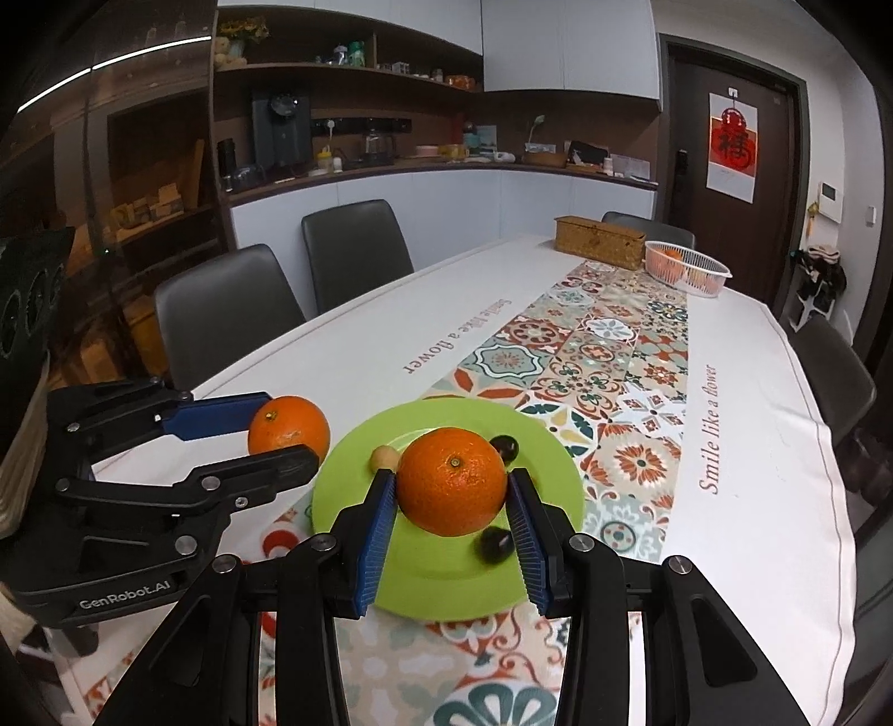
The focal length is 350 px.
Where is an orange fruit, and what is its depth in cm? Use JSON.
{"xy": [451, 474], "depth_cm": 10.5}
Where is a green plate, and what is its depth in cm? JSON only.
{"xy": [432, 578], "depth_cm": 21.5}
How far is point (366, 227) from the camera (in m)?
1.080
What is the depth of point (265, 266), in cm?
78.8
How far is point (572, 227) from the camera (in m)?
0.871
